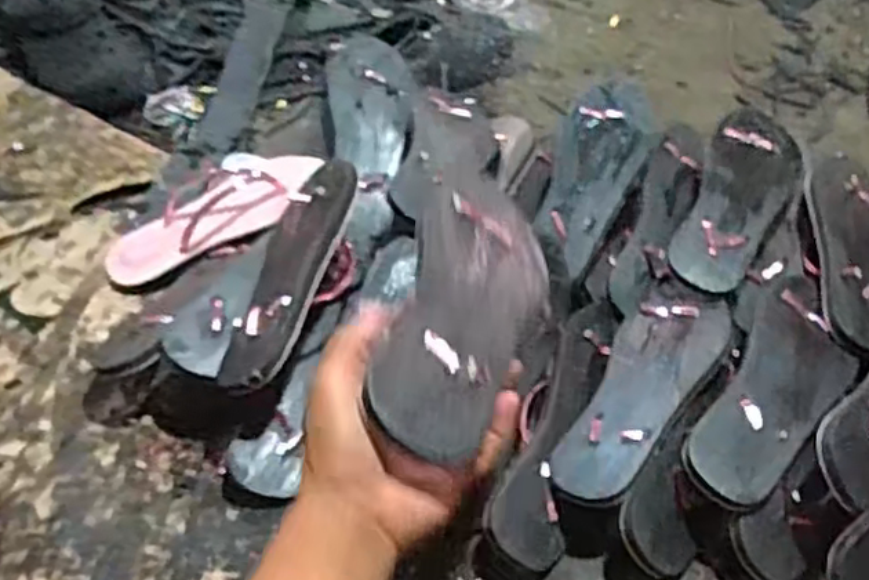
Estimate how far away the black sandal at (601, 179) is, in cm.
83.7
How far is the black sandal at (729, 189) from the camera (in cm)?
82.3
